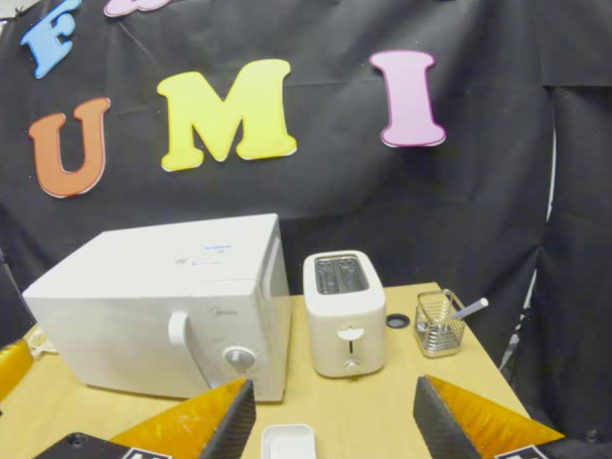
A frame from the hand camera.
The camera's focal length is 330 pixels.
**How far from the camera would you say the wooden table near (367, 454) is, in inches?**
Approx. 12.8 inches.

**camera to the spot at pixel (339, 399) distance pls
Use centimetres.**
Approx. 44.3 centimetres.

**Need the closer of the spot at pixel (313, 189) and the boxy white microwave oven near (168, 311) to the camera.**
The boxy white microwave oven near (168, 311).

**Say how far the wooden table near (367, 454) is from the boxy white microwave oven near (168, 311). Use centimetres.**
Approx. 34.4 centimetres.

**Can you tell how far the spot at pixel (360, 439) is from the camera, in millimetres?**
Approx. 355 millimetres.

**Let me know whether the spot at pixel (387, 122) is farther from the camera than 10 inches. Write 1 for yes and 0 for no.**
1

